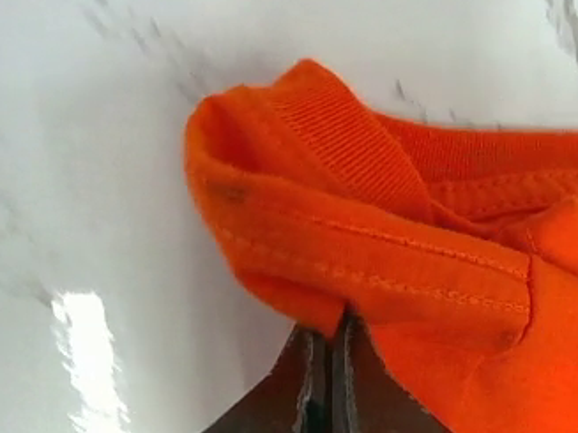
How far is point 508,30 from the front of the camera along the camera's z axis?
0.588 ft

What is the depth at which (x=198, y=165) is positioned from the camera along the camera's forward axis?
144 mm

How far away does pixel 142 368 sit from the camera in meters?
0.177

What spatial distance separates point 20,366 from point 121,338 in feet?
0.082

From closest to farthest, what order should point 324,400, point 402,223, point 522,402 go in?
point 324,400, point 402,223, point 522,402

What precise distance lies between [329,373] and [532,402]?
8.7 cm

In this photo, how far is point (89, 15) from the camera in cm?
16.8

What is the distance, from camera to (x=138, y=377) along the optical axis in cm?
17.7

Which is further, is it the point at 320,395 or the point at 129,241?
the point at 129,241

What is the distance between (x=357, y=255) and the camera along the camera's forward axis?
144 millimetres

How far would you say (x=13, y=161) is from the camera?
17.0cm

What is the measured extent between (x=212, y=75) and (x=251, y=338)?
0.219 ft

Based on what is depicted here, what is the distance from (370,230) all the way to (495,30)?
0.236 feet

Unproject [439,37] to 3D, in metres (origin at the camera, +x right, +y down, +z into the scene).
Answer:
(0.039, -0.046, 0.178)

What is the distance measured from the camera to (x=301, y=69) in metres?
0.163

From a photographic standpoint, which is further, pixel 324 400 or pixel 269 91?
pixel 269 91

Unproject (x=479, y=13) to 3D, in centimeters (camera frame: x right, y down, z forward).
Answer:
(4.9, -5.3, 17.8)

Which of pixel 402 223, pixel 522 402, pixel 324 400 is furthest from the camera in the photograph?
pixel 522 402

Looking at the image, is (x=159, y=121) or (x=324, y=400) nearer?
(x=324, y=400)

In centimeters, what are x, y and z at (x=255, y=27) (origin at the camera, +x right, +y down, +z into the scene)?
(-0.8, -4.6, 17.3)

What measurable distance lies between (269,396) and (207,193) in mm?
57

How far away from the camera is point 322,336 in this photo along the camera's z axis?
0.422ft

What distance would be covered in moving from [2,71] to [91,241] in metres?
0.044
